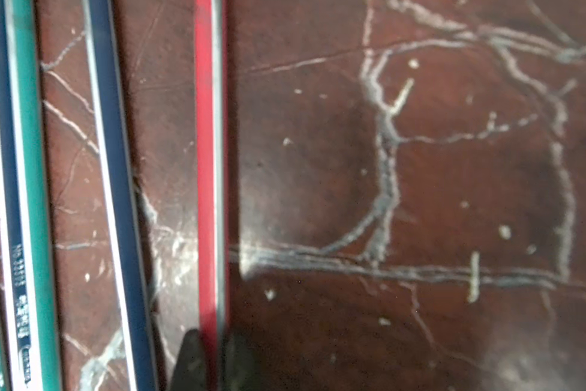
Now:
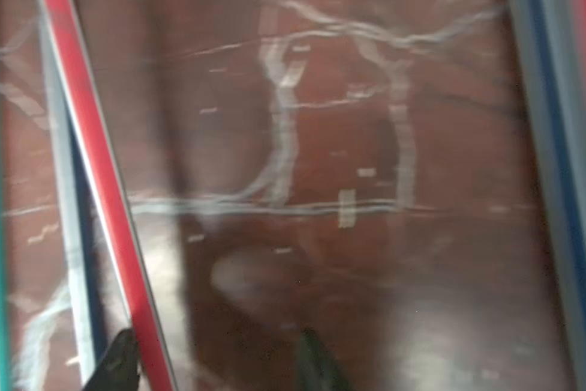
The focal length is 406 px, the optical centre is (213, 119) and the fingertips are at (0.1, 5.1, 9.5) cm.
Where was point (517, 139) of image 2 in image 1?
out of view
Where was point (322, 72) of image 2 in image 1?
[446, 95]
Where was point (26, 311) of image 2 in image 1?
[81, 352]
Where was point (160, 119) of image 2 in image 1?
[228, 150]
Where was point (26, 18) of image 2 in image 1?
[74, 29]
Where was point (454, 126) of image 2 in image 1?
out of view
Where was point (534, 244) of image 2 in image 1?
out of view
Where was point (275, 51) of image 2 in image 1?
[381, 67]
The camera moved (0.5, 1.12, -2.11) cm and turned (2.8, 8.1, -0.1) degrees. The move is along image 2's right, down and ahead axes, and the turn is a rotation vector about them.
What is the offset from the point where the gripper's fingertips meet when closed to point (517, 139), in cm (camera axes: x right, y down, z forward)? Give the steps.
Match in image 1: out of view, so can't triangulate
Estimated depth ≈ 9.7 cm
Right of the camera = (x - centre x) * depth / focal length = (517 - 213) * 9.7 / 406 = 7.3 cm
Down from the camera = (y - centre y) * depth / focal length = (139 - 119) * 9.7 / 406 = 0.5 cm
Offset = (right, down, depth) - fingertips = (7.3, 0.5, 9.7) - (0.1, 5.1, 9.5) = (7.2, -4.6, 0.2) cm
Would the fingertips close on that exact spot? no
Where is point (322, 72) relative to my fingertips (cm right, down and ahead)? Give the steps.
Match in image 1: (446, 95)
Lens distortion: small
With the camera's turn undone = (446, 95) rotated by (-2.8, -8.1, 0.1) degrees = (375, 116)
Parallax in x = 375 - 322 = 53 px
Pixels from centre = 375 - 213 = 162 px
Depth = (focal length * move right - pixels from centre * move ahead) / parallax = (406 * 0.5 - 162 * (-2.11)) / 53 = (203 - (-341.82)) / 53 = 544.82 / 53 = 10.3 cm
Right of the camera = (x - centre x) * depth / focal length = (322 - 213) * 10.3 / 406 = 2.8 cm
Down from the camera = (y - centre y) * depth / focal length = (72 - 119) * 10.3 / 406 = -1.2 cm
Offset = (right, down, depth) - fingertips = (2.8, -1.2, 10.3) - (0.1, 5.1, 9.5) = (2.7, -6.3, 0.8) cm
Would the fingertips close on that exact spot? no
